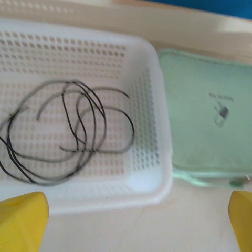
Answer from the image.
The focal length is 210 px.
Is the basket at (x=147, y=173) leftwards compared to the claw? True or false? False.
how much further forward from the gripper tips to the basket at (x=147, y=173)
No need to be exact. 19 centimetres.
